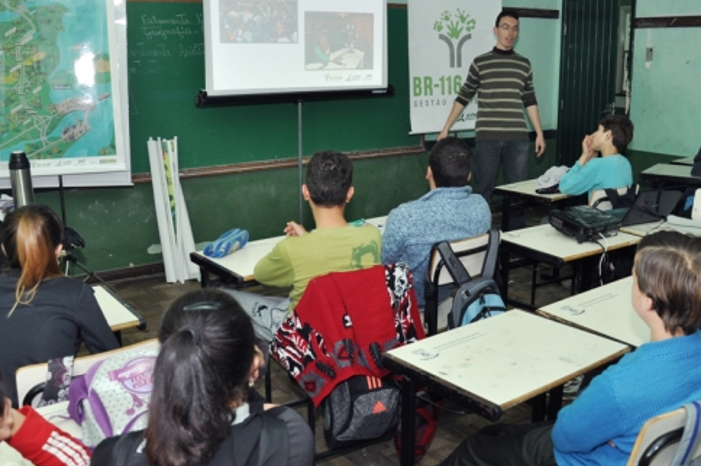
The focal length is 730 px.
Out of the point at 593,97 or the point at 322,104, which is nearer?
the point at 322,104

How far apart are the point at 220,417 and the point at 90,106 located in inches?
144

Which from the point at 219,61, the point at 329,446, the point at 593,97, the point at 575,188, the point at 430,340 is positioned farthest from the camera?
the point at 593,97

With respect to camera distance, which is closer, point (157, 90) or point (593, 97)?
point (157, 90)

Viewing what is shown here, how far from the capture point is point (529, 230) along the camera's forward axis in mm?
3526

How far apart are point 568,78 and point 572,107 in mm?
272

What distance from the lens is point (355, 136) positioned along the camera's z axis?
577 centimetres

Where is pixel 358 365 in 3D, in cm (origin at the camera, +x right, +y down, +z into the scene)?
(3, 44, 243)

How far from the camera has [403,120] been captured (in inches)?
237

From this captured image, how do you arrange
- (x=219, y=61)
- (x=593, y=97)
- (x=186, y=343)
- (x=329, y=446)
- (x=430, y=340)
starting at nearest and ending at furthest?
(x=186, y=343)
(x=430, y=340)
(x=329, y=446)
(x=219, y=61)
(x=593, y=97)

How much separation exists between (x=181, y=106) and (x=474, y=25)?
8.55ft

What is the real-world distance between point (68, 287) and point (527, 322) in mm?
1357

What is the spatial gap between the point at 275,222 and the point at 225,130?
808mm

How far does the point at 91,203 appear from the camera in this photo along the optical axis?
15.7 ft

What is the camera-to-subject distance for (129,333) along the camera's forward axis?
3985 mm

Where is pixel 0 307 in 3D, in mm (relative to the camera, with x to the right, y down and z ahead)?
(-936, 200, 1987)

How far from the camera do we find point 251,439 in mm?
1344

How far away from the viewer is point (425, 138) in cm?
613

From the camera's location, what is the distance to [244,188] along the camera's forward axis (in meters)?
5.34

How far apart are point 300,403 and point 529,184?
2.50m

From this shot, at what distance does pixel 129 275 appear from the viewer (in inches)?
196

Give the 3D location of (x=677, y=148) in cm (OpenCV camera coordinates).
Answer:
(269, -70, 600)

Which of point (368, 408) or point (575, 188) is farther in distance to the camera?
point (575, 188)
